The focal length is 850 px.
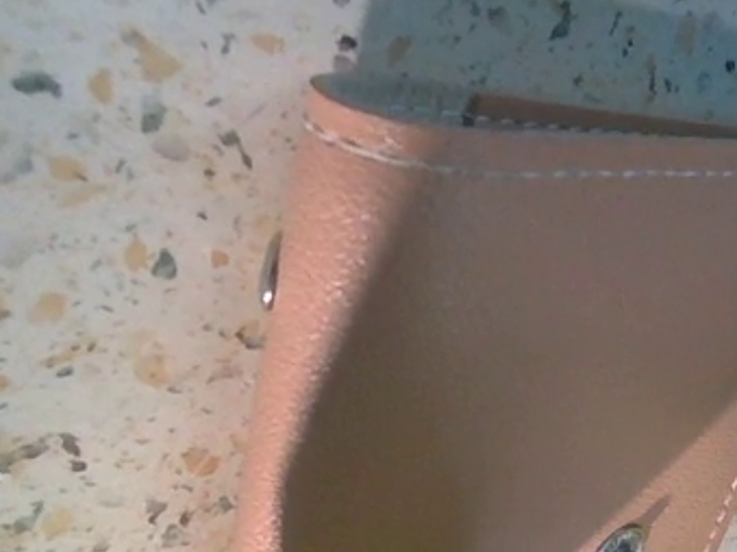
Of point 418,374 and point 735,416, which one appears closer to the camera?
point 418,374

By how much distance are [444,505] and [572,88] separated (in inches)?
1.76

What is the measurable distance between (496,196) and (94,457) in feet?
0.136

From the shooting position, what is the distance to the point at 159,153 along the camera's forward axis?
67 millimetres

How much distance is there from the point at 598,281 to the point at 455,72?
0.081ft

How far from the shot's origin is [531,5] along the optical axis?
0.080m

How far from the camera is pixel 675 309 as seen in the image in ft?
0.300

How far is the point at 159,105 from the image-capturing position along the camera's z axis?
0.066 meters

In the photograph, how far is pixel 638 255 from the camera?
0.084 metres

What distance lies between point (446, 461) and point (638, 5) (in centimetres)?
5.1

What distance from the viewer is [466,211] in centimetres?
7.0

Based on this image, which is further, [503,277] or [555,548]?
[555,548]

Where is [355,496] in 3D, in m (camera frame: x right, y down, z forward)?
(-0.001, 0.020, 0.077)

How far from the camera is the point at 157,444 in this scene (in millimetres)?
78

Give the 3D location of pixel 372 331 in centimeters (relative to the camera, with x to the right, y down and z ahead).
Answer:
(0.0, 0.5, 7.0)

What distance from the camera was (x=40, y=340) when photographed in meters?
0.068

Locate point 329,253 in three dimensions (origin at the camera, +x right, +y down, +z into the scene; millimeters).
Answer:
(-3, -2, 68)

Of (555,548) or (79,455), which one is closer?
(79,455)

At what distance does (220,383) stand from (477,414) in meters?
0.024

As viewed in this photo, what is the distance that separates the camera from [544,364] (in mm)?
83
